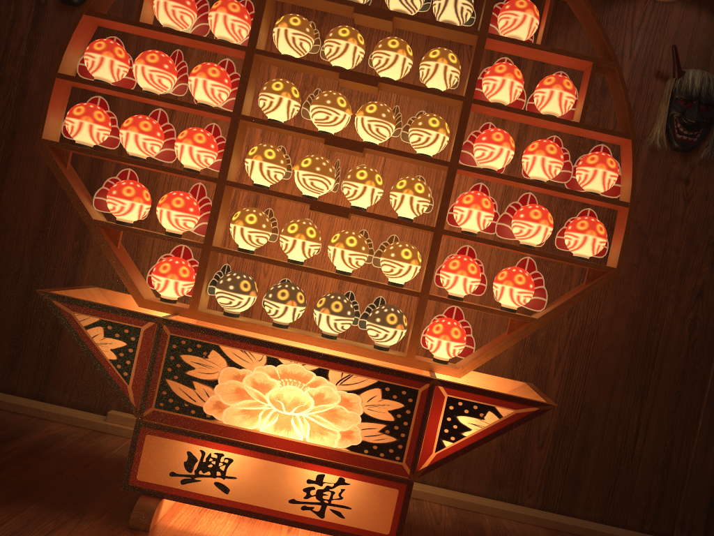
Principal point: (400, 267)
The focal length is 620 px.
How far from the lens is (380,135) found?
6.71 feet

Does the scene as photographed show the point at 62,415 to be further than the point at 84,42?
Yes

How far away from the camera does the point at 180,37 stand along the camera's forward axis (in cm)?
202

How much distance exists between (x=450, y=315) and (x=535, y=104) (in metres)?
0.78

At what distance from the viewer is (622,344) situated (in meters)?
2.67

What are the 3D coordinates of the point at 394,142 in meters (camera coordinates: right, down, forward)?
(-0.03, -0.54, 2.65)

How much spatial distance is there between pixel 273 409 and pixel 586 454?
4.84 feet

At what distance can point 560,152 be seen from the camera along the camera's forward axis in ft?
6.70

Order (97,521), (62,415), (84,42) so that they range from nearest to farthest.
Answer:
1. (97,521)
2. (84,42)
3. (62,415)

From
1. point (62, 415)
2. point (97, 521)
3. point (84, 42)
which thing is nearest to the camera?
point (97, 521)

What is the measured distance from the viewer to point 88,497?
6.44 feet

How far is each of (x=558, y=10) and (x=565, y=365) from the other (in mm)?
1527

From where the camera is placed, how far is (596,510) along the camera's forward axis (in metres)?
2.68

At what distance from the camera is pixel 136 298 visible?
202 centimetres

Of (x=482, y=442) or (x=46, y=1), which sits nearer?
(x=482, y=442)

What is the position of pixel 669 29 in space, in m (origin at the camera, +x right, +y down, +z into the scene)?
(1.16, -1.03, 2.66)

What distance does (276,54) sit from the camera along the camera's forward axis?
202 centimetres

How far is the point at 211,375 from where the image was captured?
1.90m

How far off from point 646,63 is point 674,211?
0.65m

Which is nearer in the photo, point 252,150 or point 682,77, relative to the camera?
point 252,150

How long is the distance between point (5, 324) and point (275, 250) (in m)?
1.20

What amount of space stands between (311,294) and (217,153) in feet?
2.53

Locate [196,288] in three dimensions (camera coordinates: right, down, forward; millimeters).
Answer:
(-666, 67, 2021)
